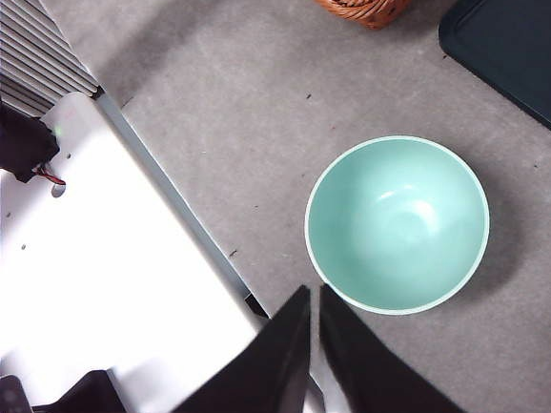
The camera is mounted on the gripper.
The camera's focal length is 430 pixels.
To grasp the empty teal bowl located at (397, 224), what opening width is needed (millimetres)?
about 116 mm
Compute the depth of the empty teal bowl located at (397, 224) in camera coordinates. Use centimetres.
about 33 cm
